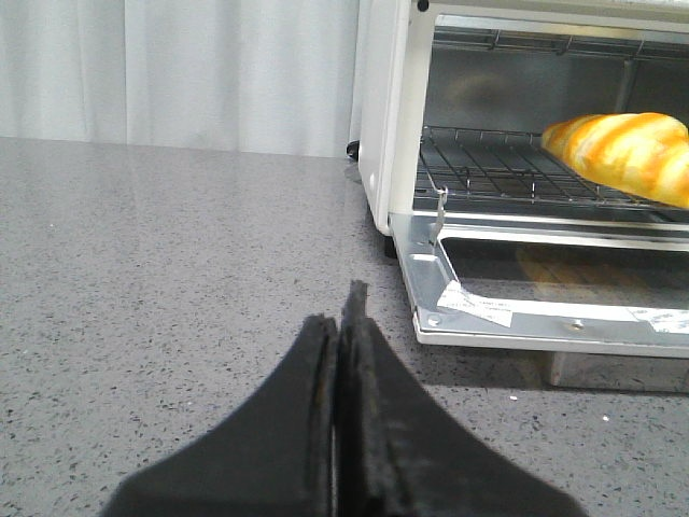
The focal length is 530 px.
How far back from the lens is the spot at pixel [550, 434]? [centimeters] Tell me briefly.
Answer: Along the camera's viewing axis, the spot at pixel [550, 434] is 24.7 cm out.
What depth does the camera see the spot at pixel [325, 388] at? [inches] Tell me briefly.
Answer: The spot at pixel [325, 388] is at a depth of 3.7 in.
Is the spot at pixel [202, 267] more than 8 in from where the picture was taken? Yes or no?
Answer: yes
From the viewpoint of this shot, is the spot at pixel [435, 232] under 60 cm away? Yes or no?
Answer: yes
